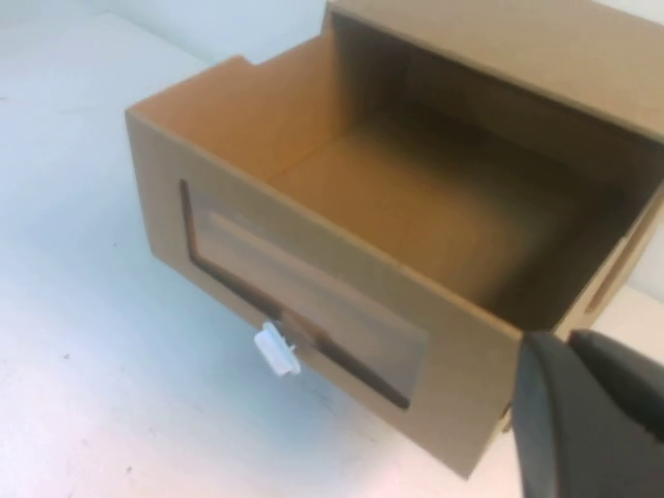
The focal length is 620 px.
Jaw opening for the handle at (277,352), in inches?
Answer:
Approximately 0.7 inches.
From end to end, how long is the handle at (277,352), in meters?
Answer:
Looks like 0.036 meters.
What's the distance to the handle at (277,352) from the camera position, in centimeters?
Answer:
Looks like 39.3 centimeters.
